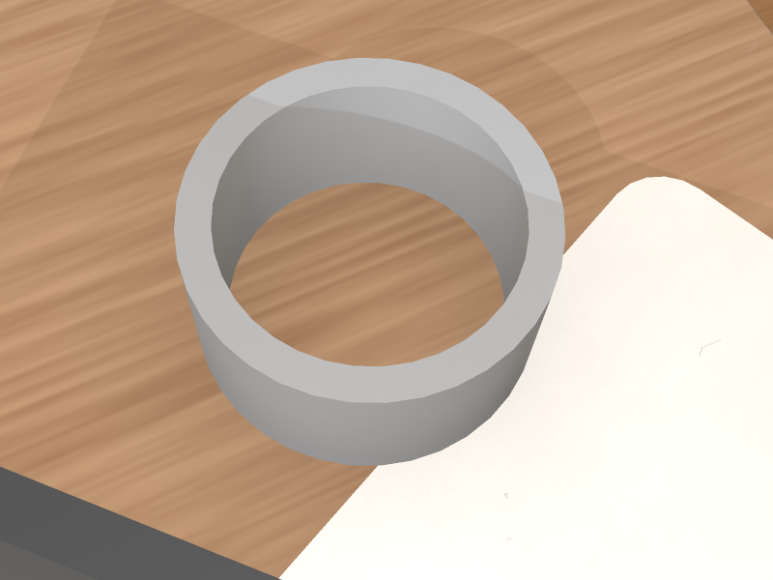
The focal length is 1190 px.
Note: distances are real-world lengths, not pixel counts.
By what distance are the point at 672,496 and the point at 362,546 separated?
81mm

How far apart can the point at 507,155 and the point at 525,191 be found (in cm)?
1.1

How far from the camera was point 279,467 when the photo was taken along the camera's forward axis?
0.308 metres

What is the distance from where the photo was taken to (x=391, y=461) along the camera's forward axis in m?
0.307

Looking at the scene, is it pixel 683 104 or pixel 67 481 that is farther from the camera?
pixel 683 104

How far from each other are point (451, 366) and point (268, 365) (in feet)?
0.136

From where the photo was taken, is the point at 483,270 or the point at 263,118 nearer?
the point at 263,118

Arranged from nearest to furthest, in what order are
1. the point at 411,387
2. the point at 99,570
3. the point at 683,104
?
1. the point at 99,570
2. the point at 411,387
3. the point at 683,104

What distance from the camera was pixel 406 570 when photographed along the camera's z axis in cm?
29.7

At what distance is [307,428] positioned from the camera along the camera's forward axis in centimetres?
28.8

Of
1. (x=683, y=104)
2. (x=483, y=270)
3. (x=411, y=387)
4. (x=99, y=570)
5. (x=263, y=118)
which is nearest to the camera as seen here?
(x=99, y=570)

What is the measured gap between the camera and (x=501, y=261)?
32.6cm

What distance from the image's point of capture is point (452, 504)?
0.305 metres

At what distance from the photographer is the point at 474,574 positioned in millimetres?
297

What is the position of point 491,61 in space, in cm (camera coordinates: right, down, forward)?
(3.2, -7.0, 36.4)

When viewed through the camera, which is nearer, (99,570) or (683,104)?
(99,570)

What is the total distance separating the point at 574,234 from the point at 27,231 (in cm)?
15.5

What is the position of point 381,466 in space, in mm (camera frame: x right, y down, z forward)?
(-1, 46, 308)

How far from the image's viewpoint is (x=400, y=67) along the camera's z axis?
0.995 feet

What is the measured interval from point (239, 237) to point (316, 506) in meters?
0.076

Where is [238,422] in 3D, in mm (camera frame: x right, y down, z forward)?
(-39, 35, 312)

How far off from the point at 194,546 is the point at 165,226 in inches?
8.55

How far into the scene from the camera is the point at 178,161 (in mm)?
345
